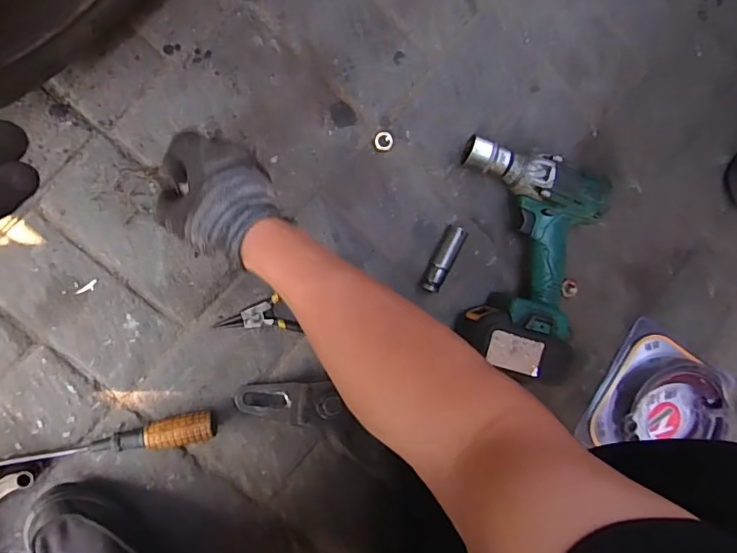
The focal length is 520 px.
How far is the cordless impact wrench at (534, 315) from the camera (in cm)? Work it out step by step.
Edges: (556, 154), (506, 373)
True span across the line of sight ≈ 25.0 cm
Apparent span = √((556 - 506)² + (373 - 154)²) = 225 px
Depth = focal length × true span / apparent span = 520 × 25.0 / 225 = 57.8 cm
